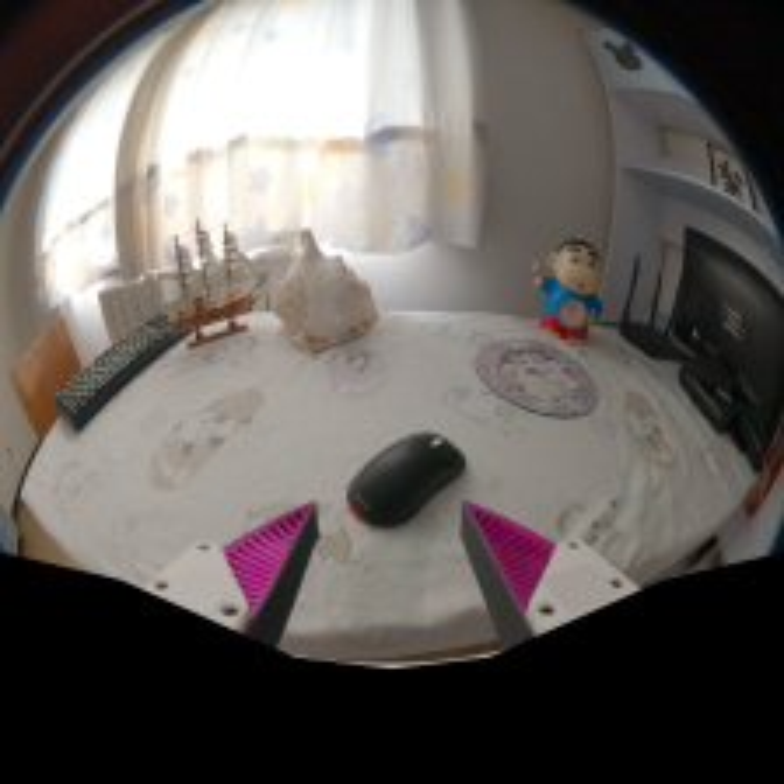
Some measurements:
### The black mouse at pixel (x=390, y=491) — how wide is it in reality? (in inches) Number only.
2.4

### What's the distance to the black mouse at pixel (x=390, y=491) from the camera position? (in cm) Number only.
25.7

